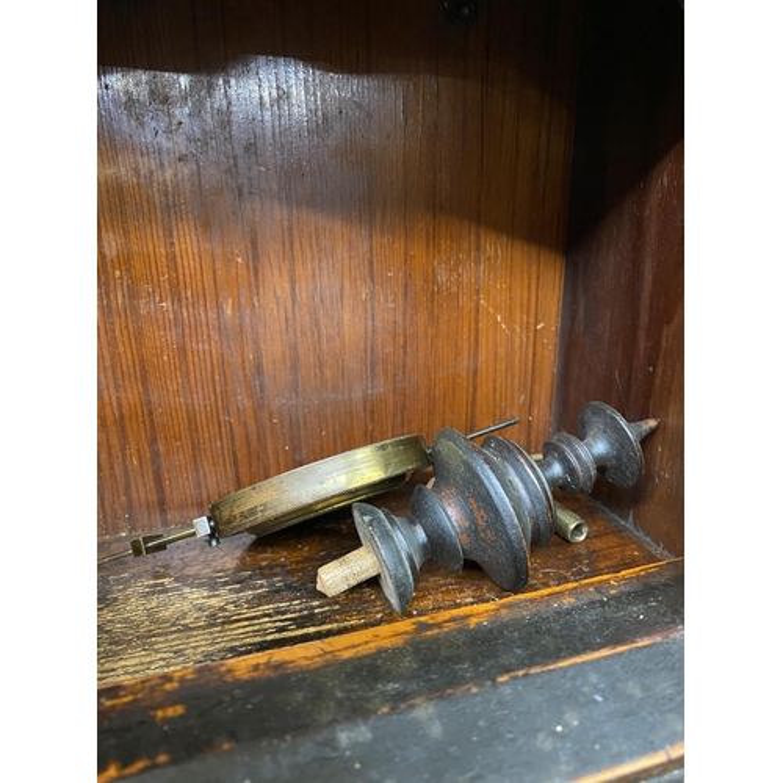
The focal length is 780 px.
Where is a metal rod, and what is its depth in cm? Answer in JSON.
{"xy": [149, 545], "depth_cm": 30.5}
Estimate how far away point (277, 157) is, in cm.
33.1
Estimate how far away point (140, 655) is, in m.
0.26
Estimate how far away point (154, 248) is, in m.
0.33
